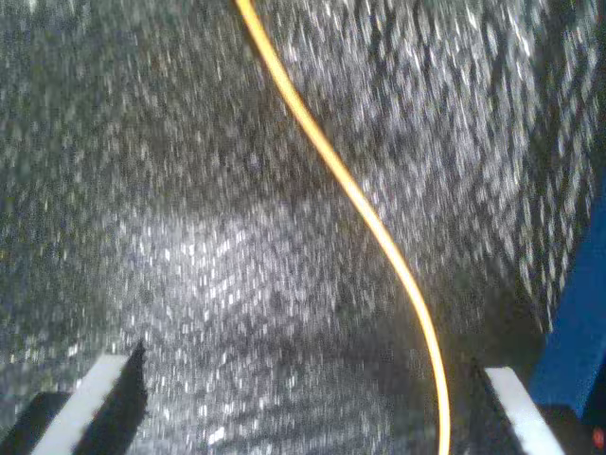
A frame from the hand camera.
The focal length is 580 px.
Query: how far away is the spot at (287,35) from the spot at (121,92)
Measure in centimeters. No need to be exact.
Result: 9 cm.
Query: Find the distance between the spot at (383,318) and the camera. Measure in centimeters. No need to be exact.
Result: 34 cm.
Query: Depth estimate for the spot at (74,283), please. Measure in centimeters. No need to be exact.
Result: 31 cm.
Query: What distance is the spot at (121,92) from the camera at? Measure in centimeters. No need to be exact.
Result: 29 cm.
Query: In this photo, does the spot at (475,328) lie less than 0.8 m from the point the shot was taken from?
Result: Yes.
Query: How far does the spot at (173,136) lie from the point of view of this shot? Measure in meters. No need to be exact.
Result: 0.30 m.
